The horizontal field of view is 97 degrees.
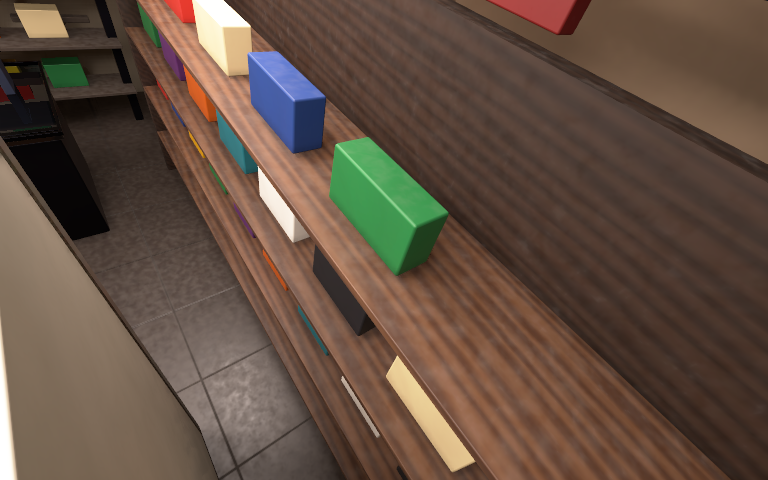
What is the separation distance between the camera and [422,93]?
3.536 ft

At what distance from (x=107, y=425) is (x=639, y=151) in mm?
1085

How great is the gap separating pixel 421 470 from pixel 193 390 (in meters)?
1.83

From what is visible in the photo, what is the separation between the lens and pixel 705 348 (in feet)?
2.31

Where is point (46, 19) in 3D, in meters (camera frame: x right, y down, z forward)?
(-2.973, -1.942, 2.984)

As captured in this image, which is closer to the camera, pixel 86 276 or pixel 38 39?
pixel 86 276

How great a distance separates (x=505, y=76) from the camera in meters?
0.85

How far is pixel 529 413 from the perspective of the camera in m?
0.75

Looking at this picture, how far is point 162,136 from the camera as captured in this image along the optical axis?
315.1 centimetres

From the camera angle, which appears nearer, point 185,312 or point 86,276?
point 86,276

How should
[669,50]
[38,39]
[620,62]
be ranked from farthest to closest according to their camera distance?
[38,39], [620,62], [669,50]

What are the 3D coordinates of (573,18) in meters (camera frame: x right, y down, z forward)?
(0.407, -0.476, 0.727)

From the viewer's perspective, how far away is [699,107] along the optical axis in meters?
0.93

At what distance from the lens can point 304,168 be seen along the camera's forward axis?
1158mm

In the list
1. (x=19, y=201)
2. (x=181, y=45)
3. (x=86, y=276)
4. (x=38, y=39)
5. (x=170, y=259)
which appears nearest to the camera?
(x=19, y=201)

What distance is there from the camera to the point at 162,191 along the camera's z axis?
10.816 ft

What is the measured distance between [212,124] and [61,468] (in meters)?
1.96

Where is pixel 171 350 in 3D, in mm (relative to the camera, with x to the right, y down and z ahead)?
(-1475, 767, 2351)

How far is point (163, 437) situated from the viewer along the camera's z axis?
0.93 meters

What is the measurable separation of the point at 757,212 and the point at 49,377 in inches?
42.94

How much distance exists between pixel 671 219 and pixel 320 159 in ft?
3.26

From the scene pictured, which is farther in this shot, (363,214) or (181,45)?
(181,45)

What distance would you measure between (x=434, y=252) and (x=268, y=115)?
0.79 metres
